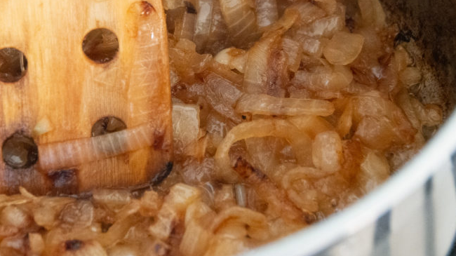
Give me a length estimate for the pale onion piece located at x=93, y=147.

3.2 cm

I'd like to know the width of the pale onion piece located at x=93, y=147.

0.6 cm

